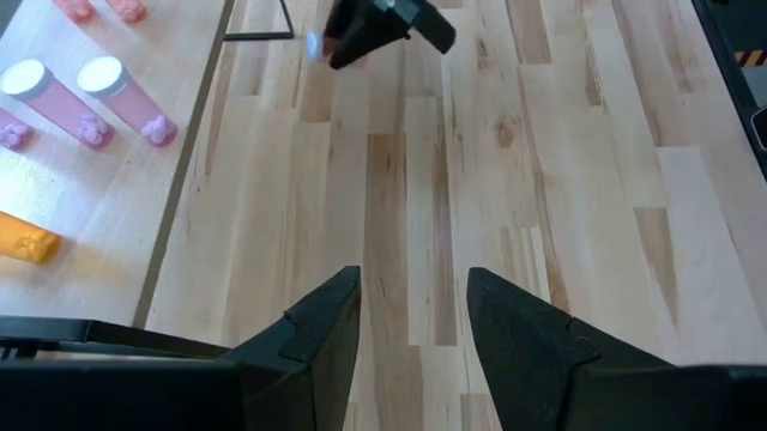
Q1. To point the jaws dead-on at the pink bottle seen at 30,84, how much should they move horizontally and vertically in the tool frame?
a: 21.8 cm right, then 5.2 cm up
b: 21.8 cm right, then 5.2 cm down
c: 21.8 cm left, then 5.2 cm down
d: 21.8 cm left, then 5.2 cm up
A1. d: 21.8 cm left, then 5.2 cm up

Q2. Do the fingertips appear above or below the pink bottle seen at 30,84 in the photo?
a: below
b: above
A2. a: below

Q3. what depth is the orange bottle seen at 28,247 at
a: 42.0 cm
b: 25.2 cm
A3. b: 25.2 cm

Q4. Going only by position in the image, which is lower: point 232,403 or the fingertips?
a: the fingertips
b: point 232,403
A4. b: point 232,403

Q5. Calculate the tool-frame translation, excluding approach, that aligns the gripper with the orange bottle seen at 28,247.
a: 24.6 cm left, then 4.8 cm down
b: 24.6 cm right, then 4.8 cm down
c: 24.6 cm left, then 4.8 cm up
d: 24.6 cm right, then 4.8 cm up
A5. a: 24.6 cm left, then 4.8 cm down

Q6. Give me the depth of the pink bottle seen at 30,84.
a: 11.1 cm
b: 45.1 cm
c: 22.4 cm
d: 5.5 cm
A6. c: 22.4 cm

